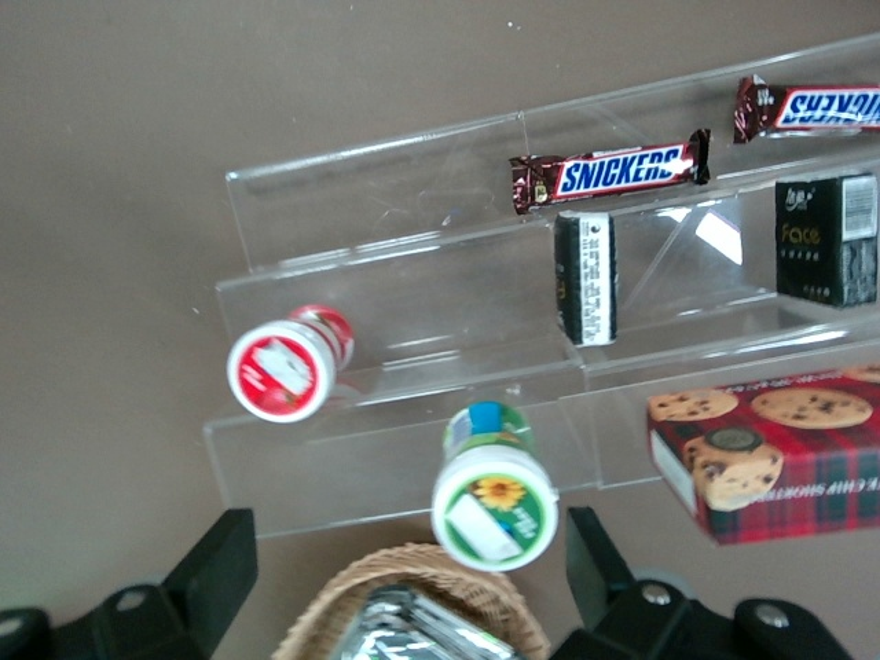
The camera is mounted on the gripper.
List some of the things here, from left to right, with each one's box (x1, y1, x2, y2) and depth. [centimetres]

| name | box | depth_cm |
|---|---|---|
| clear acrylic display stand | [205, 34, 880, 535] | 43.7 |
| red white plastic jar | [227, 305, 353, 424] | 28.5 |
| wicker basket | [272, 543, 550, 660] | 47.2 |
| green white plastic jar | [432, 402, 558, 572] | 23.0 |
| Snickers candy bar | [510, 129, 711, 214] | 38.6 |
| small black box | [554, 212, 617, 346] | 29.6 |
| red cookie box | [648, 363, 880, 544] | 22.1 |
| Snickers candy bar | [734, 76, 880, 143] | 36.6 |
| small black box | [776, 175, 877, 307] | 28.9 |

